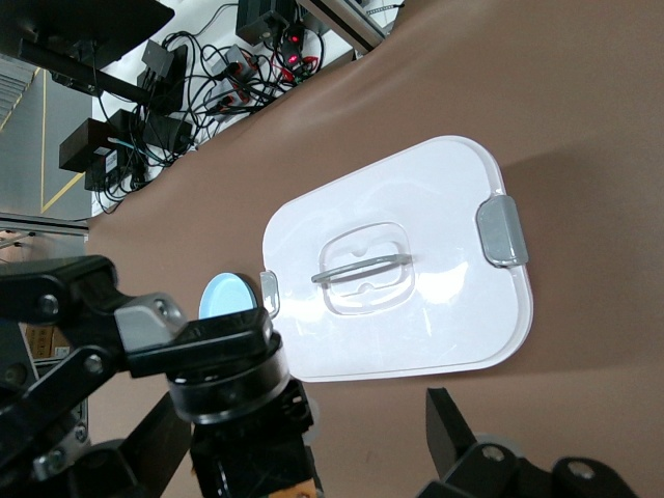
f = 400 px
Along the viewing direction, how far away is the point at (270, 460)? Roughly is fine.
0.13 m

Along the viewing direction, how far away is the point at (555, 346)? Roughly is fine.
0.47 m

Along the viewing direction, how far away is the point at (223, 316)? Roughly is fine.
0.13 m

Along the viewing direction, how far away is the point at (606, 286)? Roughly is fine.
0.44 m

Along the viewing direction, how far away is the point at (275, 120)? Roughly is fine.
0.80 m

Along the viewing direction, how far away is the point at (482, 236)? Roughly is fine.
0.37 m

